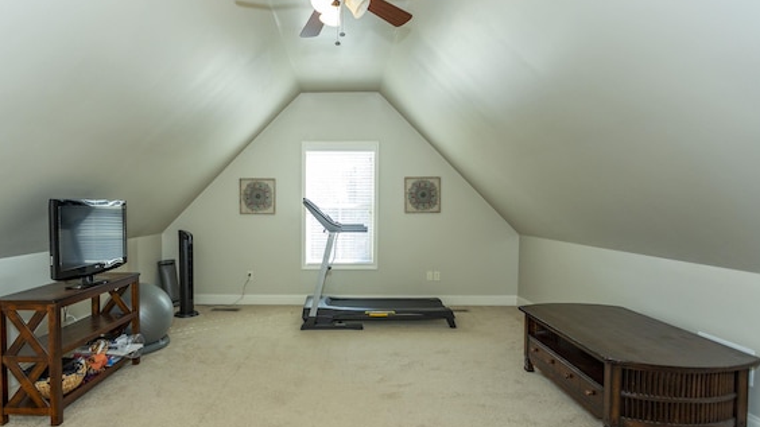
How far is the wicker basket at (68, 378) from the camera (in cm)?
276.8
